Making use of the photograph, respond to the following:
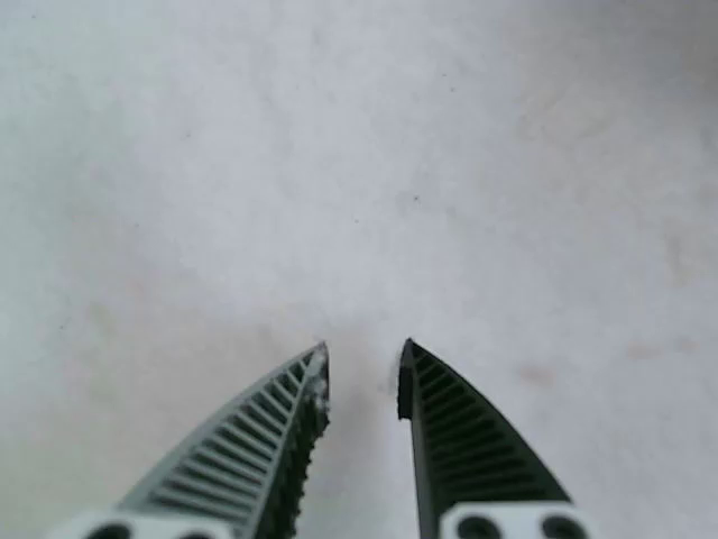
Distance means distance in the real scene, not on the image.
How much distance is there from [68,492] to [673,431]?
184 mm

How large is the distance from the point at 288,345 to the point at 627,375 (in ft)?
0.327

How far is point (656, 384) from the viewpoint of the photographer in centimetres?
14.4

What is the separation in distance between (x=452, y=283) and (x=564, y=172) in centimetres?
4.8

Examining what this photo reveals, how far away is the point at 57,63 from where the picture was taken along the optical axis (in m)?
0.186

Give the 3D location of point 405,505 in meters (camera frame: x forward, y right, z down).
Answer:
(0.149, 0.013, 0.069)

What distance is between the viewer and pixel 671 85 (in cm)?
15.3

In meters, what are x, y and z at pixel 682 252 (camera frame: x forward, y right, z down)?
(0.147, 0.093, -0.006)

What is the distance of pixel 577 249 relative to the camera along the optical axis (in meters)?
0.151

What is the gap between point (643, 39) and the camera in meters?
0.156

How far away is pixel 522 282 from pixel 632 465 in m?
0.059

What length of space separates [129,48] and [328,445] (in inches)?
6.04

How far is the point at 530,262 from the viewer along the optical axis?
6.00 inches

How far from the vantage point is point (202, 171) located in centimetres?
17.2

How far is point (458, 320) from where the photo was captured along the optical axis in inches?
6.03

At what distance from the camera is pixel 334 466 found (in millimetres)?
152

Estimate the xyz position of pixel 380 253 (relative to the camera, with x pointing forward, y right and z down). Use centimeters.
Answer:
(15.9, 0.6, -0.6)

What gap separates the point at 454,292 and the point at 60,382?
0.132 meters
